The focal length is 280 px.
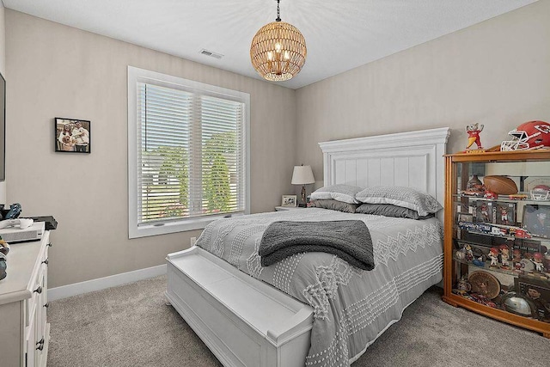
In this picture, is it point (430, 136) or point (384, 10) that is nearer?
point (384, 10)

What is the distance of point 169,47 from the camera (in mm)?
3174

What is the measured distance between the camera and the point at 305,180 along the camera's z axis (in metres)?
4.11

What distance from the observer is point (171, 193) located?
3.42 meters

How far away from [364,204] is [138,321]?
2.41 m

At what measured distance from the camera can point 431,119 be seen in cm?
304

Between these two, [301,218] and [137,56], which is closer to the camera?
[301,218]

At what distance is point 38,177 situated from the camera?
2.58 metres

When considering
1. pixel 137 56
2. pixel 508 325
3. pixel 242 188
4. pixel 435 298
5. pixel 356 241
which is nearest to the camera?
pixel 356 241

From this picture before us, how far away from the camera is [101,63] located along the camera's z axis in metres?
2.89

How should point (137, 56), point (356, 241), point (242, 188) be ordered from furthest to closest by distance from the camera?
1. point (242, 188)
2. point (137, 56)
3. point (356, 241)

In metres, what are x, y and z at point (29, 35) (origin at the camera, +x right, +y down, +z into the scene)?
(-2.24, -1.35, 2.53)

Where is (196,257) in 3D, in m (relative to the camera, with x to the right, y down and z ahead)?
(-0.70, 0.66, 2.46)

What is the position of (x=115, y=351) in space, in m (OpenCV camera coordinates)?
(-1.09, 1.15, 1.89)

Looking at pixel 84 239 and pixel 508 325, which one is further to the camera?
pixel 84 239

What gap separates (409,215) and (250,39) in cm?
246

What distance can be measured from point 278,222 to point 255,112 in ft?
7.84

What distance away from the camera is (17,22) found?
2471 mm

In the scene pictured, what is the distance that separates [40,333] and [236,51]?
10.1 feet

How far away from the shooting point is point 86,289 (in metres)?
2.81

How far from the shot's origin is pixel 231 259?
208 cm

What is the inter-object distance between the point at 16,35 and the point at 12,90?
50 centimetres

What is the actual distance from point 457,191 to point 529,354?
1259mm
